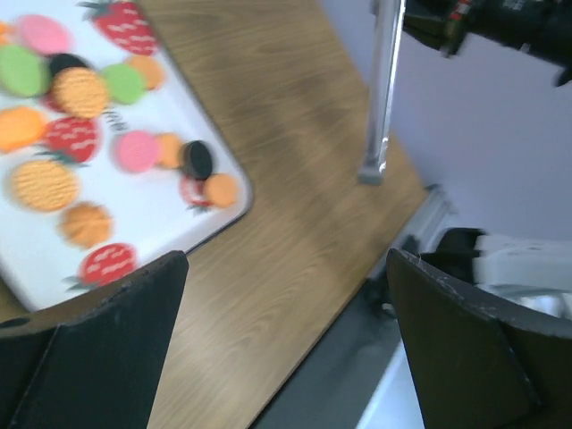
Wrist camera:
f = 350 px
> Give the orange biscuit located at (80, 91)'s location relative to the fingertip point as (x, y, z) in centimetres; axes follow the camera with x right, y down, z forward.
(-20.1, -14.0, 18.7)
